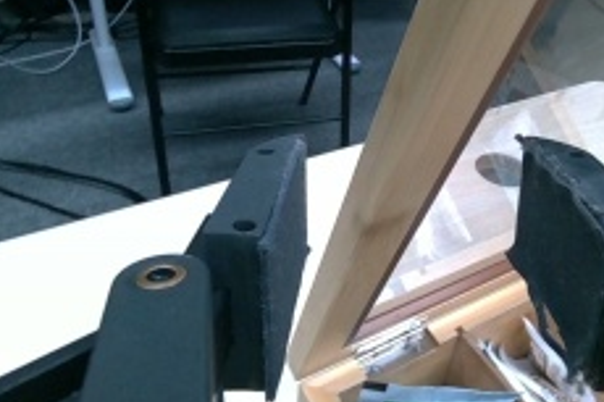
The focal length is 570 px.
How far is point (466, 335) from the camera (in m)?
0.267
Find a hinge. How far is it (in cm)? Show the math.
Pixel: (400, 342)
Opposite edges: (360, 362), (424, 331)
Size in the image = sqrt((424 - 360)^2 + (362 - 331)^2) = 71 px
Actual size: about 3.4 cm
Distance from the camera = focal length * actual size / size in the image = 570 * 3.4 / 71 = 27.3 cm
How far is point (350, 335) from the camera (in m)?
0.226
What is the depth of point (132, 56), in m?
1.859
